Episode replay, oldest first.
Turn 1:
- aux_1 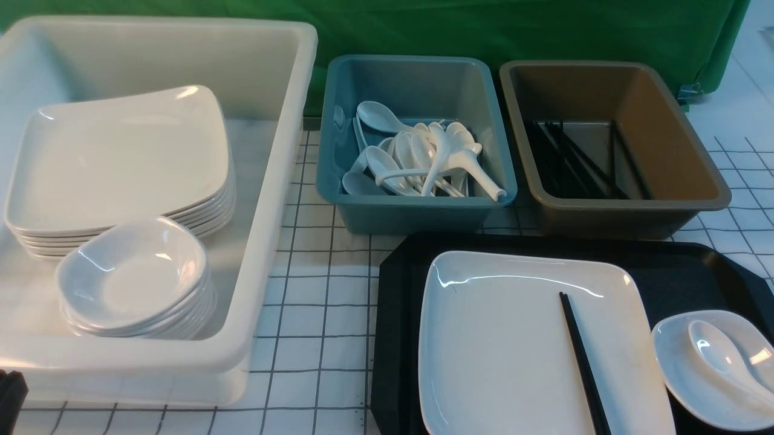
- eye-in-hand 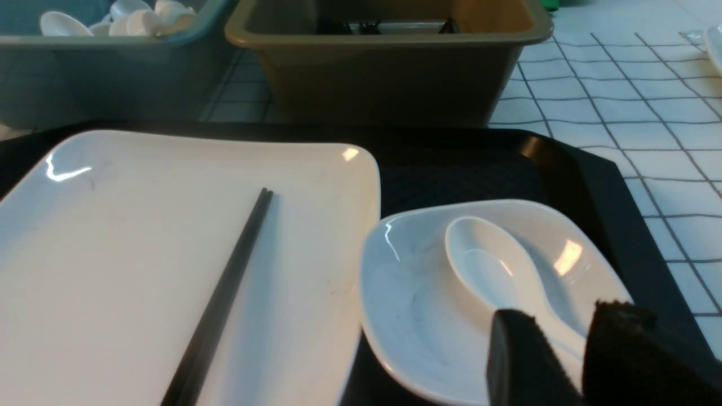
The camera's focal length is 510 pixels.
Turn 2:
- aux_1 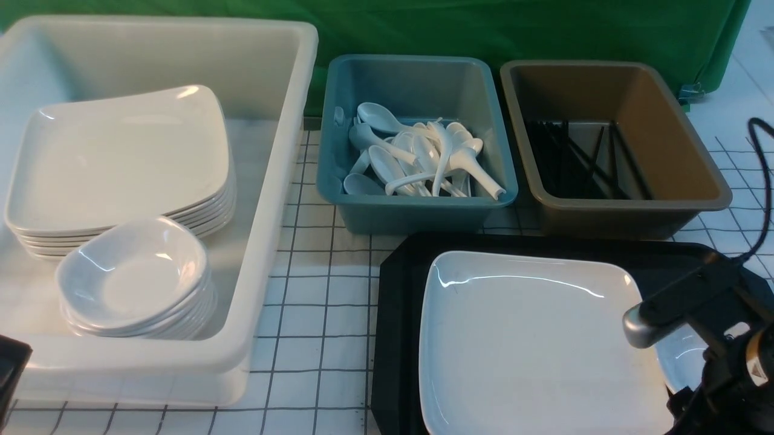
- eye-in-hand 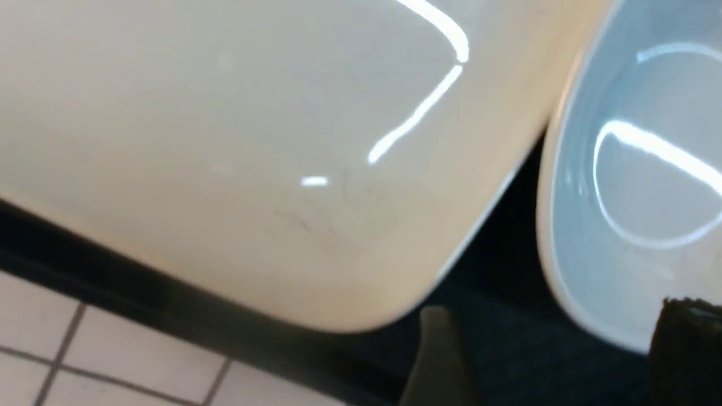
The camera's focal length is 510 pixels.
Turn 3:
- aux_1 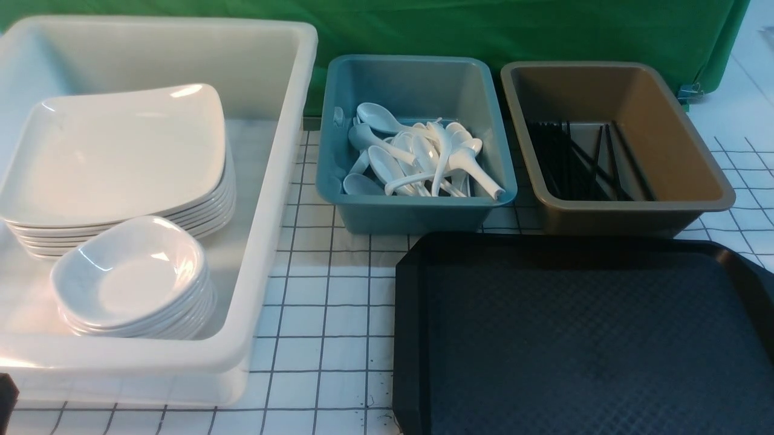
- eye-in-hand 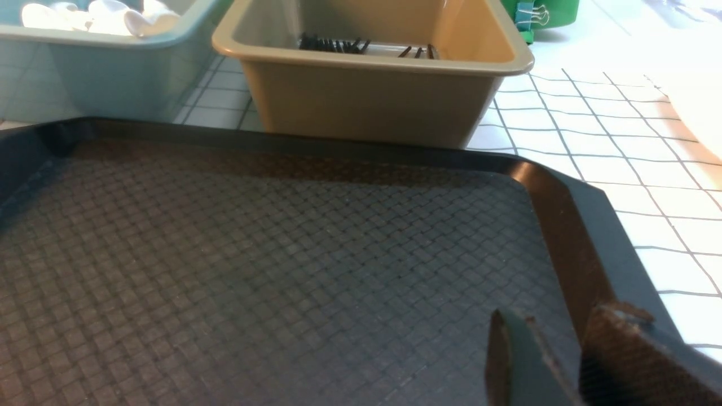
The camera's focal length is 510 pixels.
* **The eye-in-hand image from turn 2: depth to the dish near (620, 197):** 19.0 centimeters.
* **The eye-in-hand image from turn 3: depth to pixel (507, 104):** 52.7 centimeters.
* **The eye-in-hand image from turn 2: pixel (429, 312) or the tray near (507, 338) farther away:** The tray near (507, 338).
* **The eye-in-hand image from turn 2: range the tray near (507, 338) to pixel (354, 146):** 9.3 centimeters.
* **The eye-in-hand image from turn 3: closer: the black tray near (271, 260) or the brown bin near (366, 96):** The black tray.
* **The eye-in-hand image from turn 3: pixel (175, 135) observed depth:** 41.6 centimeters.
